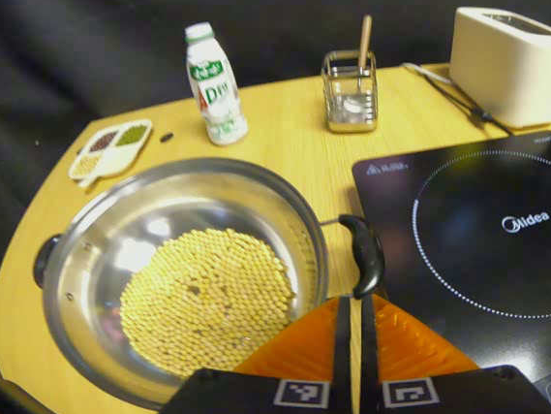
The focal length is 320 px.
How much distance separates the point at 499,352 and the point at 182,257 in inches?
11.88

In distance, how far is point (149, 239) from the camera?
1.114 feet

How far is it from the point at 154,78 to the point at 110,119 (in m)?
0.163

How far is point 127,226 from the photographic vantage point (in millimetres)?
341

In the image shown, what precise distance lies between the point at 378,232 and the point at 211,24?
2.015ft

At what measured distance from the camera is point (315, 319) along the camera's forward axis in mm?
125

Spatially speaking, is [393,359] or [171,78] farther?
[171,78]

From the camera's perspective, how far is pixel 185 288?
0.981 feet

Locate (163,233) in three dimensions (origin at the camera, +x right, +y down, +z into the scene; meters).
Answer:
(-0.131, 0.037, 0.343)

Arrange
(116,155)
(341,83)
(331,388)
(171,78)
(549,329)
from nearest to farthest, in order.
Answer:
(331,388)
(549,329)
(341,83)
(116,155)
(171,78)

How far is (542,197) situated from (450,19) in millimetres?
654

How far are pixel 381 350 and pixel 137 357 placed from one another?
0.824 feet

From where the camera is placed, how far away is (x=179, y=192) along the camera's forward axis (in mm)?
349

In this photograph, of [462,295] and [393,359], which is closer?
[393,359]

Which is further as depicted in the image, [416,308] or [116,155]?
[116,155]

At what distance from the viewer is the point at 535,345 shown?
0.135 m

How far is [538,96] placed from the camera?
275mm

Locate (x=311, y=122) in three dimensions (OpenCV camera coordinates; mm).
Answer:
(54, -150, 470)

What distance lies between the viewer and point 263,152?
0.438m

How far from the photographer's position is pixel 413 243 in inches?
8.80

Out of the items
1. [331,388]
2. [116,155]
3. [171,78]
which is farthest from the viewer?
[171,78]

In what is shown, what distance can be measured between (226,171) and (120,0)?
56.2 centimetres

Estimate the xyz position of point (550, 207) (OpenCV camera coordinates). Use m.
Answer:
(0.239, 0.012, 0.196)
